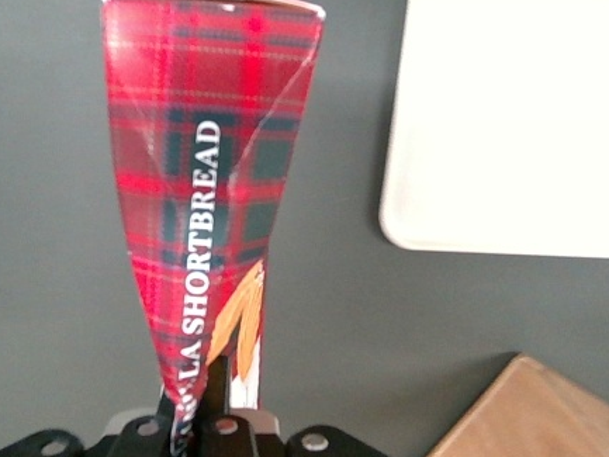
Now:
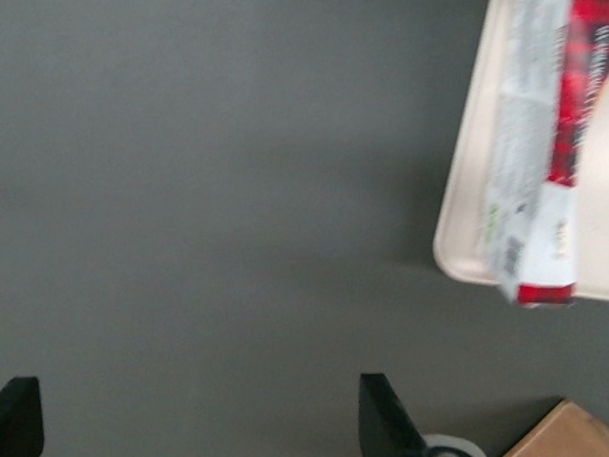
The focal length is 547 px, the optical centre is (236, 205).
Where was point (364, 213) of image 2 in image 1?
[310, 191]
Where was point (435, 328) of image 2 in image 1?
[389, 298]
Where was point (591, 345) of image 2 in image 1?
[539, 300]
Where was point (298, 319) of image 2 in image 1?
hidden
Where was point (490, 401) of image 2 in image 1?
[448, 363]
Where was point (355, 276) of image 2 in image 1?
[306, 254]
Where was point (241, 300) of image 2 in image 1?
hidden
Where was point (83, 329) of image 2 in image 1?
[42, 332]
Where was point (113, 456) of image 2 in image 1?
hidden
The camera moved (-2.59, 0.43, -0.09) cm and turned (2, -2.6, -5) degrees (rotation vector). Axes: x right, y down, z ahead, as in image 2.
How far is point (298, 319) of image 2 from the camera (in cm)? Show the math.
In image 1: hidden, so can't triangulate
Estimated depth ≈ 51.2 cm
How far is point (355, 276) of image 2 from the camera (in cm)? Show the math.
In image 1: (306, 254)
Lens distortion: small
With the camera's turn undone = (306, 254) rotated by (-2, 2.6, 5) degrees = (326, 281)
Disparity in x = 326 - 355 = -29 px
Pixels from centre = 326 - 236 = 90 px
Depth = (focal length * move right - pixels from centre * move ahead) / disparity = (547 * (-2.59) - 90 * (-0.09)) / (-29) = (-1416.73 - (-8.1)) / (-29) = -1408.63 / (-29) = 48.6 cm
